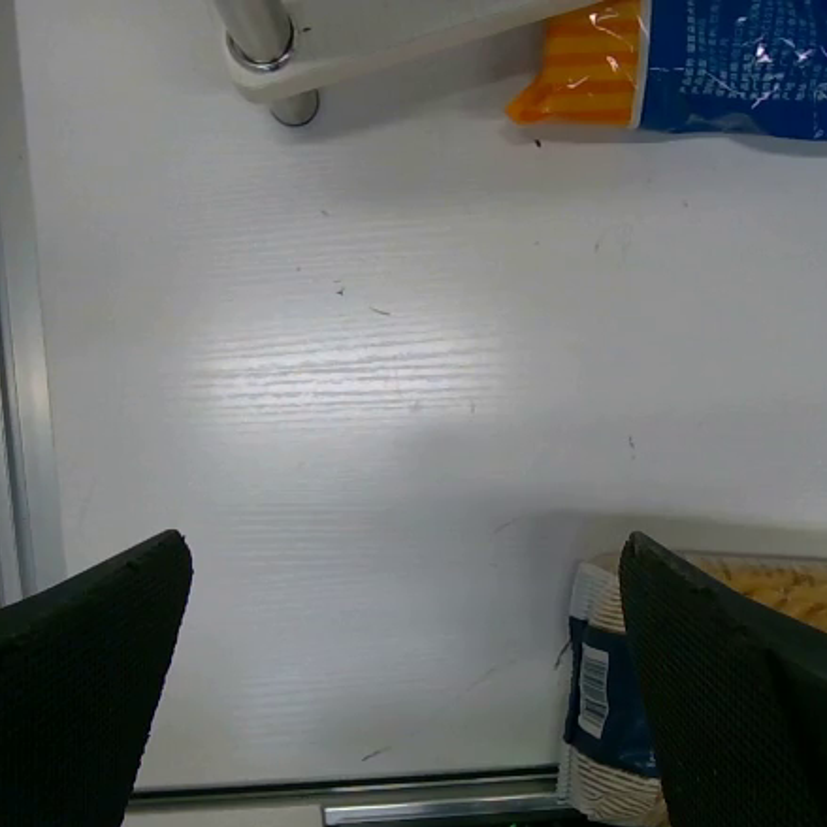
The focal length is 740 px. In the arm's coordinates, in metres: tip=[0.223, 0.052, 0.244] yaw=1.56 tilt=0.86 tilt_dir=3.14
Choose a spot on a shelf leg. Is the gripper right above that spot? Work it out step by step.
Shelf leg: at (272, 42)
Spot straight below the gripper: (420, 480)
Gap right in the image: about -0.059 m
Gap up in the image: about 0.178 m
Image right, in the arm's axes = (cos(yaw), sin(yaw)) = (cos(1.56), sin(1.56)) = (0.011, 1.000)
Image up, in the arm's axes = (-sin(yaw), cos(yaw)) = (-1.000, 0.011)
Move = gap right * image right + gap up * image up = -0.059 * (0.011, 1.000) + 0.178 * (-1.000, 0.011) = (-0.179, -0.057) m
New position = tip + move = (0.223, 0.052) + (-0.179, -0.057) = (0.044, -0.005) m
Distance to move = sqrt((-0.179)^2 + (-0.057)^2) = 0.188 m
Lined up (within 0.02 m)? 0.188 >= 0.02, so no
